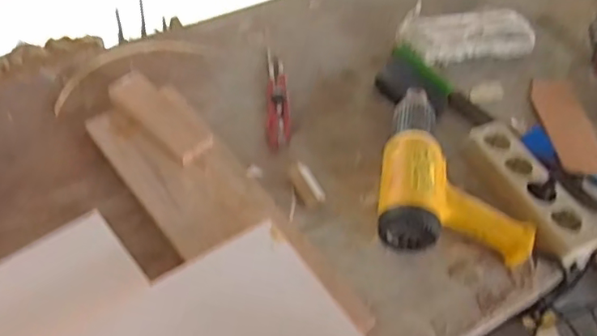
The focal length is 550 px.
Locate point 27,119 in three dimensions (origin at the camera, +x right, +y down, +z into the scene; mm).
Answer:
(-360, -65, 696)

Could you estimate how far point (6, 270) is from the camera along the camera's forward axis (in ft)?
1.75

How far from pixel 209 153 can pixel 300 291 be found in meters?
0.22

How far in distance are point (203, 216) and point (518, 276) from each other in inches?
15.02

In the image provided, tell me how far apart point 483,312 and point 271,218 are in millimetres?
268

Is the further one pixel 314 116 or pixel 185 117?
pixel 314 116

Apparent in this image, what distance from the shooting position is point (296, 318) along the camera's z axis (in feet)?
1.91

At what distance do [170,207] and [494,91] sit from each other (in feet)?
1.78

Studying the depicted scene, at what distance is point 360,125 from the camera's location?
31.50 inches

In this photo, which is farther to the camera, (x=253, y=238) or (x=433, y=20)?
(x=433, y=20)

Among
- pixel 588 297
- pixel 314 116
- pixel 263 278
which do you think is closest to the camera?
pixel 263 278

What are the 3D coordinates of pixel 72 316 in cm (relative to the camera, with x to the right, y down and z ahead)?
(-23.5, 15.4, 53.7)

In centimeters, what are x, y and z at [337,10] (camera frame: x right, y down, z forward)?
(6.2, -26.4, 95.2)

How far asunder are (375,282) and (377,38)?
43.7cm

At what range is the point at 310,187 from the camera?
68.8cm

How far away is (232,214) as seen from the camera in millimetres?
650

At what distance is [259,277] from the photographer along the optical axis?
0.59 metres

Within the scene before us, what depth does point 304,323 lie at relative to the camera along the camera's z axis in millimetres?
578

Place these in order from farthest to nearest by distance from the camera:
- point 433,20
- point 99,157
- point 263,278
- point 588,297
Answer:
point 588,297
point 433,20
point 99,157
point 263,278

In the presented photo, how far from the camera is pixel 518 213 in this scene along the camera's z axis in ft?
2.30

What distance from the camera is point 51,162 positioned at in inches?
26.25

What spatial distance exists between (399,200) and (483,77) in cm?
36.3

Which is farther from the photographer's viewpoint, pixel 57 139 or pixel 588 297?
pixel 588 297
